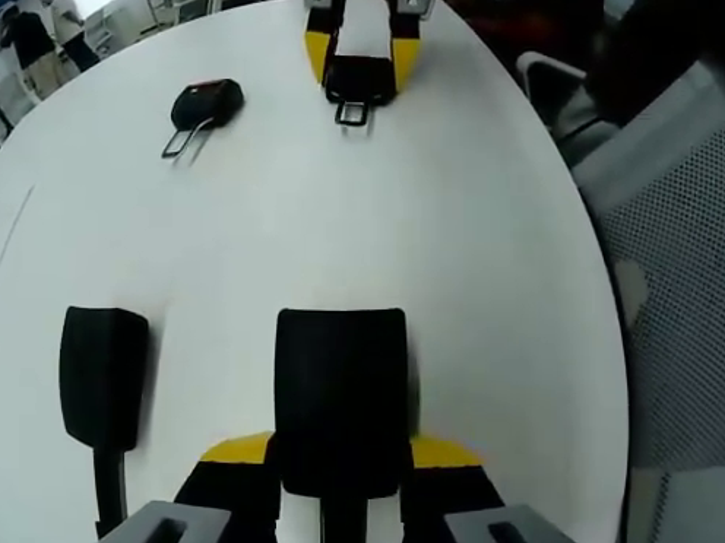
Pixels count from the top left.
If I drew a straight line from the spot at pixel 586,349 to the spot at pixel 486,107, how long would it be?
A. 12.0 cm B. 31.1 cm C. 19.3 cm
C

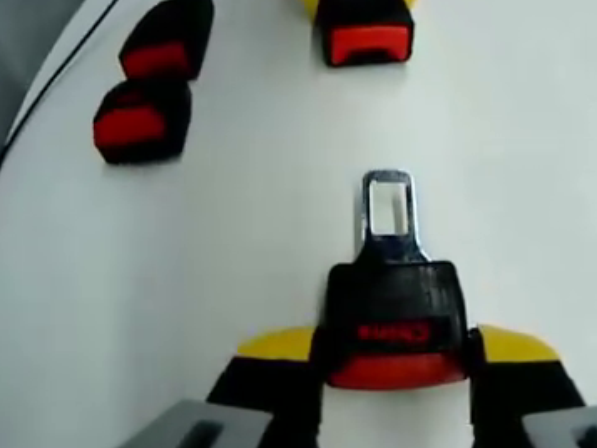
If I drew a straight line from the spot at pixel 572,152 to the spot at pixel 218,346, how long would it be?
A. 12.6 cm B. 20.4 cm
B

